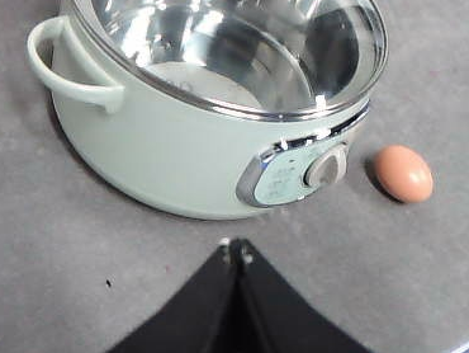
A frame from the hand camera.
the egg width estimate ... 0.058m
